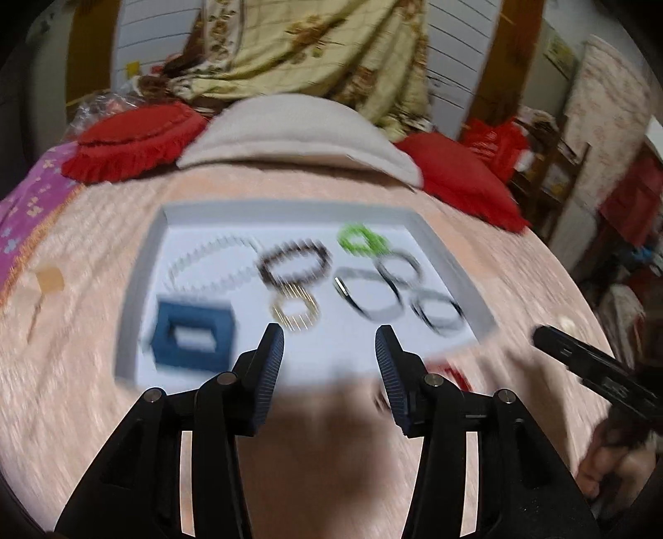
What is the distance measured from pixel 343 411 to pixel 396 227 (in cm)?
26.8

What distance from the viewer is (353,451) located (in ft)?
0.482

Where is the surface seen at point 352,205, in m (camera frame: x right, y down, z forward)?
(0.031, -0.083, 0.318)

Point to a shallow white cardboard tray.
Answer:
[140, 265]

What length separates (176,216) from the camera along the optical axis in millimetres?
255

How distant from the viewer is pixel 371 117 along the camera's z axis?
877 millimetres

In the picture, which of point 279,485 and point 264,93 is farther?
point 264,93

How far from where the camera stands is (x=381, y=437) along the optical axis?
0.517 ft

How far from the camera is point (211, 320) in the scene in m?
0.168

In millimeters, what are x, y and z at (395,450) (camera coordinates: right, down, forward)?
(50, 132, 151)

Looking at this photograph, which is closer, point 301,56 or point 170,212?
point 170,212

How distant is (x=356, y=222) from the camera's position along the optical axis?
0.333 m

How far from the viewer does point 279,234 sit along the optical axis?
29.0cm

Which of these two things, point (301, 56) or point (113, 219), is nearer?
point (113, 219)

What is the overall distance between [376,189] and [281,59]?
0.695 metres

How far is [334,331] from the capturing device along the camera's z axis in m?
0.216

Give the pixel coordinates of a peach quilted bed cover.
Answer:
(104, 414)

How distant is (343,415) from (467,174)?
0.546 m

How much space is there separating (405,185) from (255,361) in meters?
0.453
